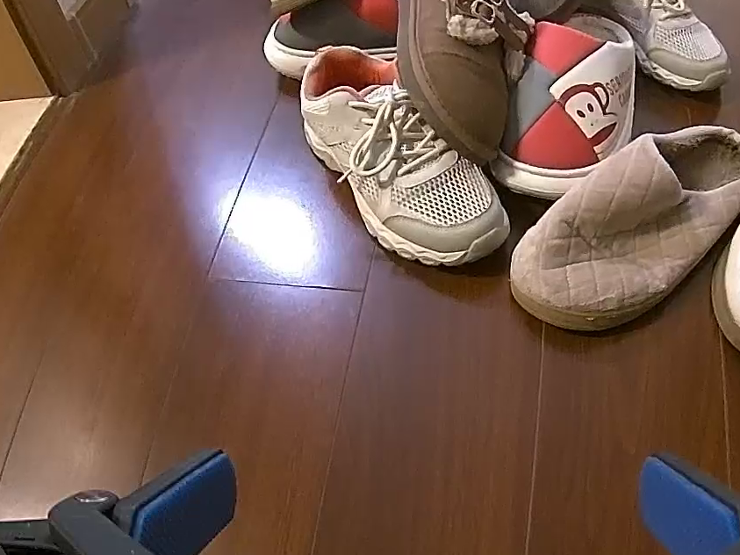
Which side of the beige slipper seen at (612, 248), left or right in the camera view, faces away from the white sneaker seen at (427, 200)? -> right
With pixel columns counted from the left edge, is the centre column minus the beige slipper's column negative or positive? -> negative
